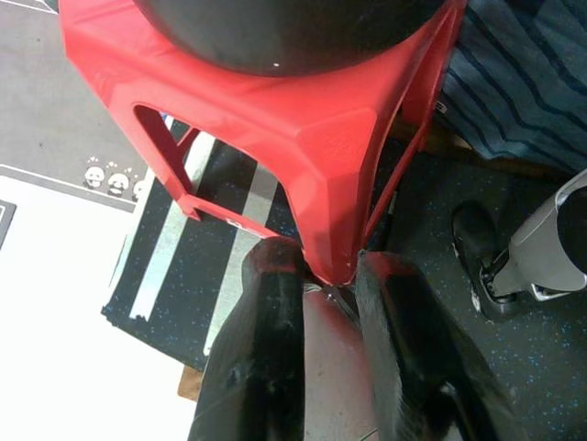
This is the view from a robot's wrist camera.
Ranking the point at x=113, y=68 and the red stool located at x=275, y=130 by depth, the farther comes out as the point at x=113, y=68.
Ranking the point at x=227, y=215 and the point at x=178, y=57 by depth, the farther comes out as the point at x=227, y=215.
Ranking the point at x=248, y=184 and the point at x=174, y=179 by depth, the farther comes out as the point at x=248, y=184.
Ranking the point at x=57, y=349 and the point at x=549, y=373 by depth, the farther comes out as the point at x=57, y=349.
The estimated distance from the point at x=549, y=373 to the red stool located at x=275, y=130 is 67 cm.
